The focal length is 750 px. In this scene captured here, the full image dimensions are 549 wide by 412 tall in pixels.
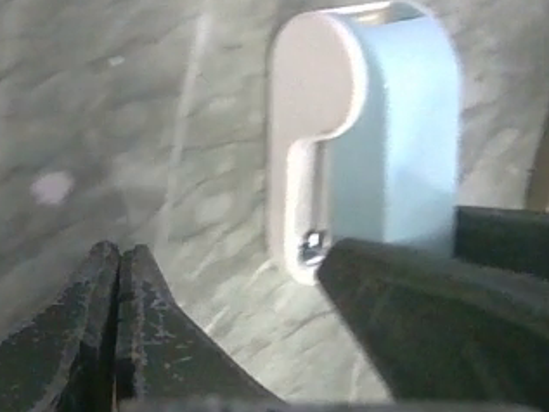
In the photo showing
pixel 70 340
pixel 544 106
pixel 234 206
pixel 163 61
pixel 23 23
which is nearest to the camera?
pixel 70 340

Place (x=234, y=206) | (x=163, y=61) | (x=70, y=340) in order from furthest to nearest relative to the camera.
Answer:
(x=234, y=206), (x=163, y=61), (x=70, y=340)

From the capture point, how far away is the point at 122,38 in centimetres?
13.7

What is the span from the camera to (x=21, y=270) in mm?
138

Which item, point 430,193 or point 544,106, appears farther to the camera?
point 544,106

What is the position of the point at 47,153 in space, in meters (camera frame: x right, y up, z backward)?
(-0.042, 0.010, -0.134)

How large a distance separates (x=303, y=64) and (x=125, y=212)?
0.157 ft

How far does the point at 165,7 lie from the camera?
0.141m

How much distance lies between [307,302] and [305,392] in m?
0.028

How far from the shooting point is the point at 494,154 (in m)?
0.229

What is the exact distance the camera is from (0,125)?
126 mm

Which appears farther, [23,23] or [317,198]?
[317,198]

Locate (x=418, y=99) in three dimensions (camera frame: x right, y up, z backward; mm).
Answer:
(27, 21, -151)

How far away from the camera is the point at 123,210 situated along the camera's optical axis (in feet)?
0.490

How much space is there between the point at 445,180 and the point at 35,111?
0.277ft

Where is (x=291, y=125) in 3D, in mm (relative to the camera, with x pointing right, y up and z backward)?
(3, 17, -163)

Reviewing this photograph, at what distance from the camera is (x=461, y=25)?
7.90 inches

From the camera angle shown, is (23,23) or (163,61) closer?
(23,23)

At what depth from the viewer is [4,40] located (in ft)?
0.400

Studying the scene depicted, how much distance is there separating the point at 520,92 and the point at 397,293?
11.1cm

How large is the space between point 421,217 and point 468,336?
36mm

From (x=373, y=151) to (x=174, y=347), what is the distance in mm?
74

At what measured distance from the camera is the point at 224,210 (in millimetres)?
167
